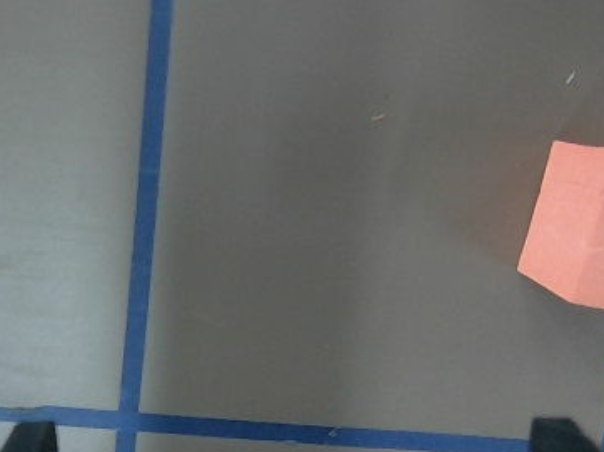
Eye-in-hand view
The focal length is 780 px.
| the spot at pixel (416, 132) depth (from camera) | 36.4 cm |
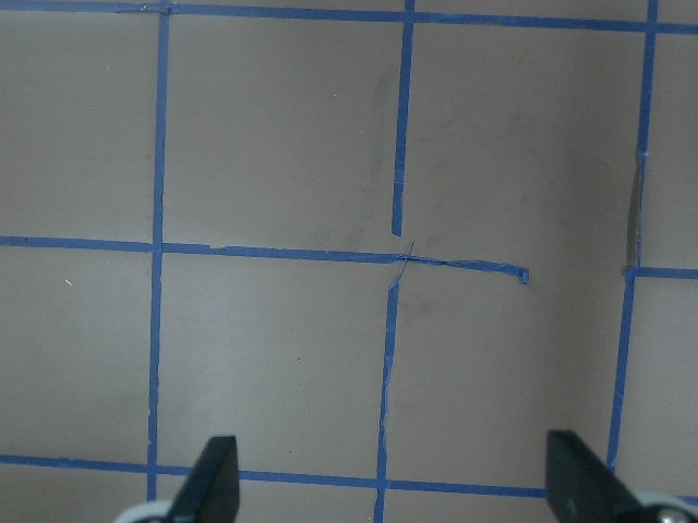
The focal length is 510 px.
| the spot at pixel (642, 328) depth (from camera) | 51.3 cm |
